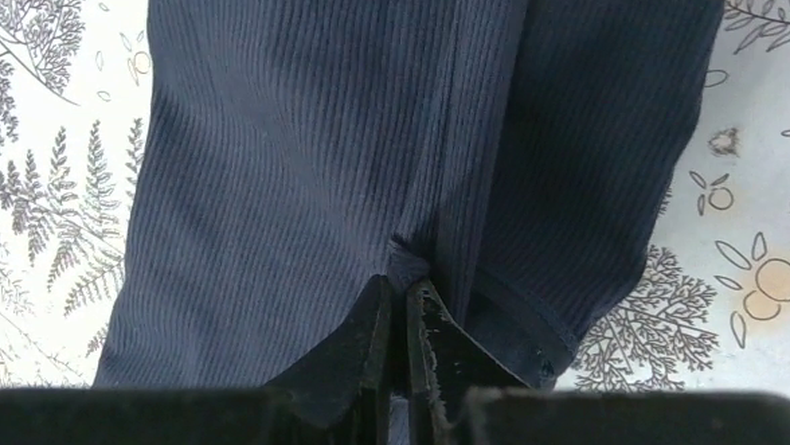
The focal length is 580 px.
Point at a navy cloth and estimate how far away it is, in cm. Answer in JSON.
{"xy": [423, 120], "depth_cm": 15.7}
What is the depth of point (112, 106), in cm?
20.7
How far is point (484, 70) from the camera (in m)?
0.14
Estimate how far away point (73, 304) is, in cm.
23.1
